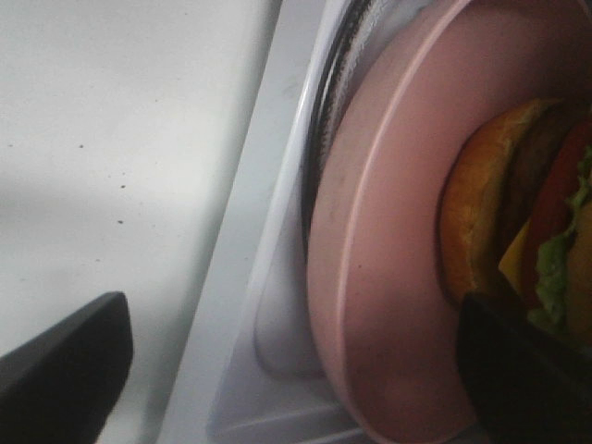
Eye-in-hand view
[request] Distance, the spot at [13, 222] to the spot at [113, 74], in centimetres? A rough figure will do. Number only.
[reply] 6
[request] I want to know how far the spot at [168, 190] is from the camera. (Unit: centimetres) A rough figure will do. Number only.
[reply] 18
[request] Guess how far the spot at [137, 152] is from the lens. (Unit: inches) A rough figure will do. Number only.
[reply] 7
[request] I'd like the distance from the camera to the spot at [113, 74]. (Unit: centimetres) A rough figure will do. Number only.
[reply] 16
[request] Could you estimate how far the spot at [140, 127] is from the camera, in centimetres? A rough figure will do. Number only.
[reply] 17
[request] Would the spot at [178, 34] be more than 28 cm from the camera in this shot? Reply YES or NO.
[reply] NO
